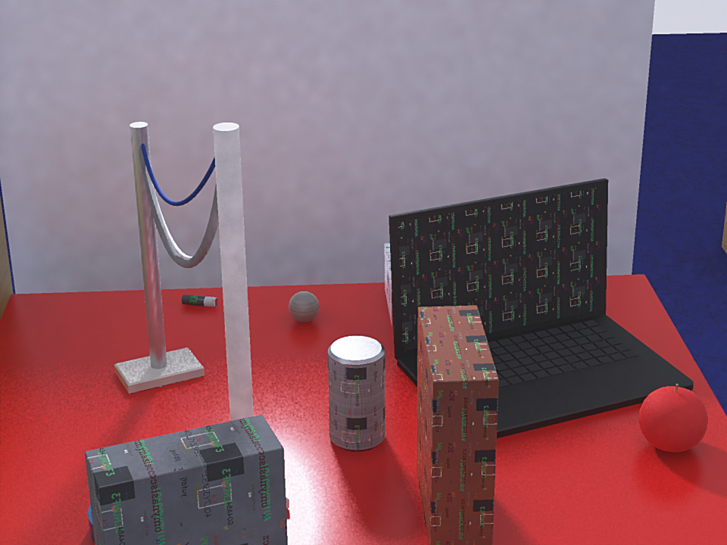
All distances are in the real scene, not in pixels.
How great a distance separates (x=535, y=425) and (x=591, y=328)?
258mm

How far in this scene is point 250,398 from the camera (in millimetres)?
1408

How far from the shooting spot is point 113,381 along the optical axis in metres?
1.703

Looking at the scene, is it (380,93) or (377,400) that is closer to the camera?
(377,400)

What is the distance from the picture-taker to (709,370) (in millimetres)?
3228

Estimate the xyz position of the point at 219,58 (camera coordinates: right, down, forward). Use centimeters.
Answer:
(-20.8, -31.0, 192.1)

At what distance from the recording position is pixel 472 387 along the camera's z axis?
50.48 inches

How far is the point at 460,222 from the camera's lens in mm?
1704

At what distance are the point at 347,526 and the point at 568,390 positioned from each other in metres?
0.379

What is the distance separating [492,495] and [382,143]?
30.79 inches

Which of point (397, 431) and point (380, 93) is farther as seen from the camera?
point (380, 93)

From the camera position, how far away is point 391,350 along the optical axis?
5.820ft

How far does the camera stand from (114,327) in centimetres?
184.1

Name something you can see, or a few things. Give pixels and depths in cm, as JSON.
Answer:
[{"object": "ball", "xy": [304, 306], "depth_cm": 182.4}, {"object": "laptop", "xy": [527, 300], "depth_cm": 178.1}]

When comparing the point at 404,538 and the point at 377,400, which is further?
the point at 377,400

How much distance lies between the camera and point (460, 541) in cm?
135.8

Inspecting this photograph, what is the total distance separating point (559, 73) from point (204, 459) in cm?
102.6

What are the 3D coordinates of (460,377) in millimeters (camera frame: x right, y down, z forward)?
(94, 102, 1285)
